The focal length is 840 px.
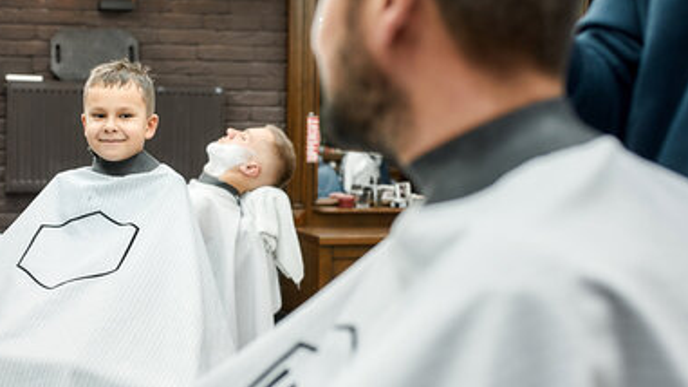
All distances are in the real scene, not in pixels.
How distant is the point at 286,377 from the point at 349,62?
33 centimetres

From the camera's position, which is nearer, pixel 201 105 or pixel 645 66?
pixel 645 66

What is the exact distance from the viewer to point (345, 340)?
2.49 ft

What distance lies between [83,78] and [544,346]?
4.58 metres

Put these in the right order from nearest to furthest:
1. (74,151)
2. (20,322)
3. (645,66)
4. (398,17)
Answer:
(398,17)
(645,66)
(20,322)
(74,151)

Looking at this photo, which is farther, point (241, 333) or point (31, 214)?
point (241, 333)

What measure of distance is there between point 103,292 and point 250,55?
3127 millimetres

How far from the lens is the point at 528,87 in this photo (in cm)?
71

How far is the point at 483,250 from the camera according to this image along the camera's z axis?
58 centimetres

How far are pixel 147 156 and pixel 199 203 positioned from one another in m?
0.39

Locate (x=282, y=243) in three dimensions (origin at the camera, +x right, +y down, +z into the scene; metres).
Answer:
(-0.24, 0.20, 3.32)

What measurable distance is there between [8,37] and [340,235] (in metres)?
2.21

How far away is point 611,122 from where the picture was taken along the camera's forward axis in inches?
44.5

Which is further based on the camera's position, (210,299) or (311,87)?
(311,87)

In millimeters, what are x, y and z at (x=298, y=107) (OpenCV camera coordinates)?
(-273, -515, 5058)

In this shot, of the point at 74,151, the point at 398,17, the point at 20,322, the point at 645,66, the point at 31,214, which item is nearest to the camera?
the point at 398,17

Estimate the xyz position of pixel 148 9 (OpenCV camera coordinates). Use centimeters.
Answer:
(-114, -108, 490)

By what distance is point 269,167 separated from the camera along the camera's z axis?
359cm

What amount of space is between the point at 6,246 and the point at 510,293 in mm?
2082

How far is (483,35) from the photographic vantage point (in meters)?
0.69

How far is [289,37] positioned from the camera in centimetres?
507

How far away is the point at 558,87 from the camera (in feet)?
2.40

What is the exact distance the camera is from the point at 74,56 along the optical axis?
4753mm
